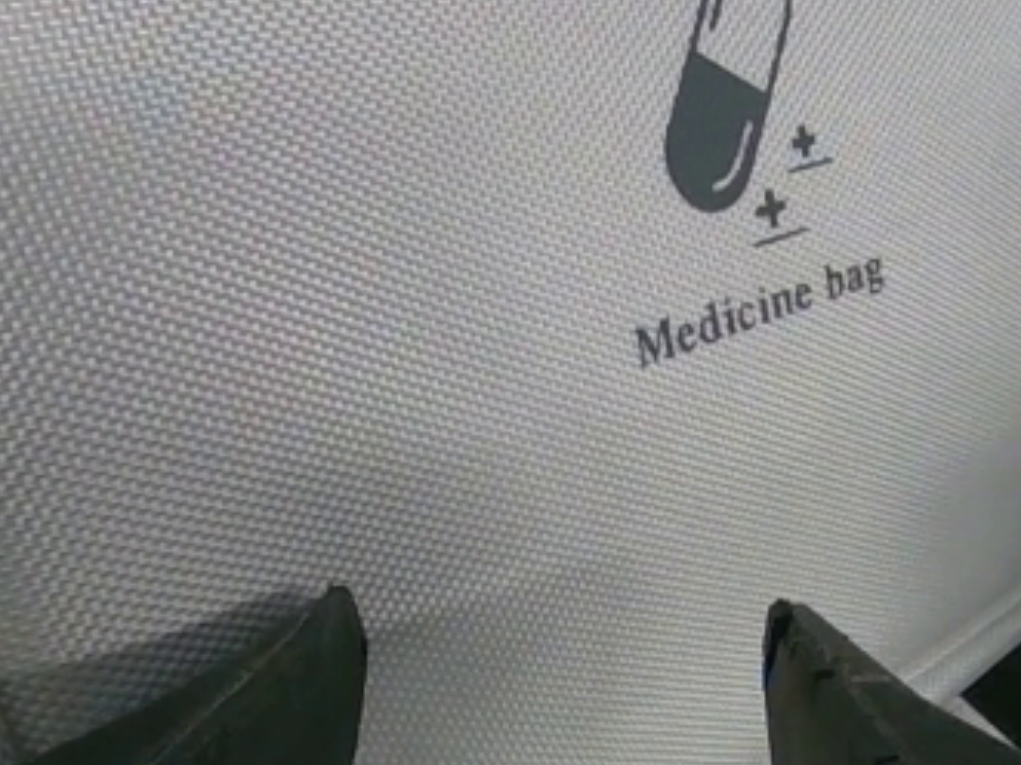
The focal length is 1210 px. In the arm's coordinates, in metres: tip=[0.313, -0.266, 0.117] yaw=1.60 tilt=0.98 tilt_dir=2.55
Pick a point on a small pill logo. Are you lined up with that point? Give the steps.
Small pill logo: pixel (735, 57)
Where the gripper would land if lowered straight down: (465, 610)
Error right in the picture: about 0.045 m
Error up in the picture: about 0.077 m
Picture right, in the arm's axes = (cos(yaw), sin(yaw)) = (cos(1.60), sin(1.60)) = (-0.029, 1.000)
Picture up, in the arm's axes = (-sin(yaw), cos(yaw)) = (-1.000, -0.029)
Move = error right * picture right + error up * picture up = 0.045 * (-0.029, 1.000) + 0.077 * (-1.000, -0.029) = (-0.078, 0.043) m
New position = tip + move = (0.313, -0.266) + (-0.078, 0.043) = (0.235, -0.223) m
Length of the move = sqrt((-0.078)^2 + 0.043^2) = 0.089 m
Lined up (within 0.02 m)? 0.089 >= 0.02, so no
